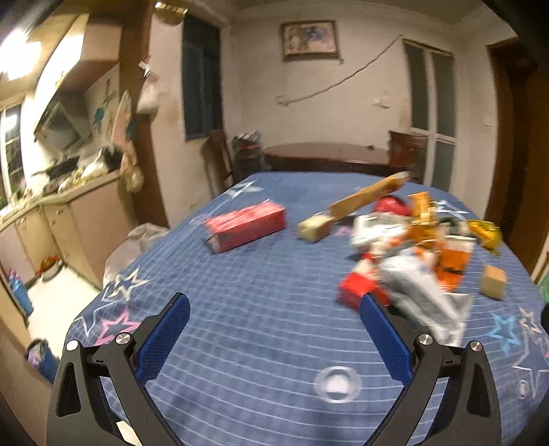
the long red box near <245, 225> len - 13 cm.
closer one (the small tan block near <314, 230>, the blue checked tablecloth near <261, 309>) - The blue checked tablecloth.
the long red box near <245, 225> span across - 6 cm.
the long tan box near <369, 197> camera range - 33 cm.
